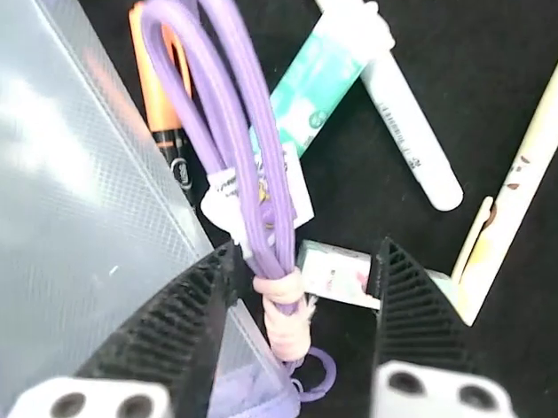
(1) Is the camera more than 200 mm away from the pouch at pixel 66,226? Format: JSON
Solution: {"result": false}
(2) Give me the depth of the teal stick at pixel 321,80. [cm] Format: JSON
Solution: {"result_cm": 13.3}
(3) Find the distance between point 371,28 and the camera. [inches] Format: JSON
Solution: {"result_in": 5.2}
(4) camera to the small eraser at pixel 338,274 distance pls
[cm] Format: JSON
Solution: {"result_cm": 14.8}
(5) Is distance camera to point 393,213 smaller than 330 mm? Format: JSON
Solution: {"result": true}
